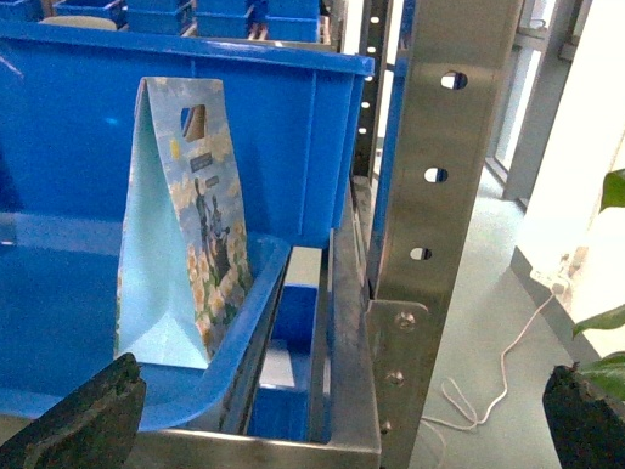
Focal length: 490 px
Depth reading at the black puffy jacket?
I'd need a view that shows the black puffy jacket, and this one doesn't.
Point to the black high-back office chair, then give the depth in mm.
I don't see a black high-back office chair.
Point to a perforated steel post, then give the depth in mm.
(438, 142), 262 millimetres
